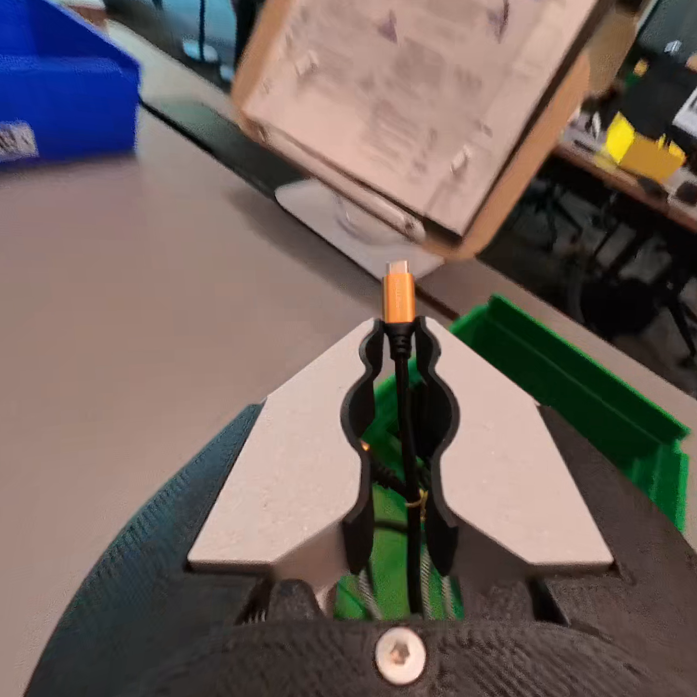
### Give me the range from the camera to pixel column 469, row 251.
approximately 432 millimeters

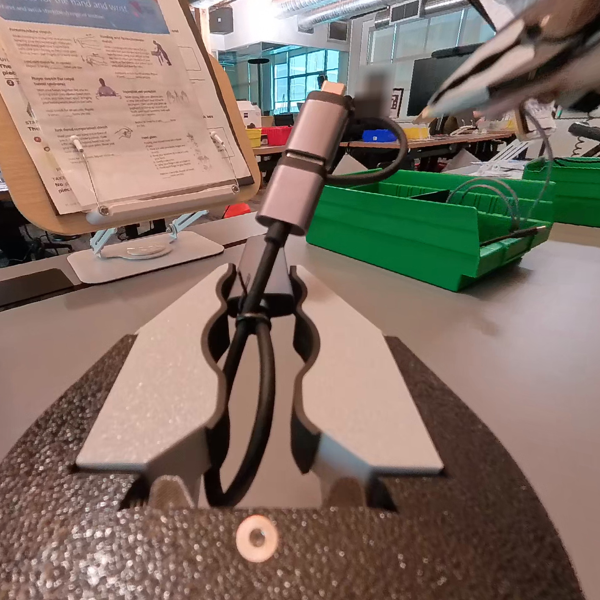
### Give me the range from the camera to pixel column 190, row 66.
approximately 488 millimeters

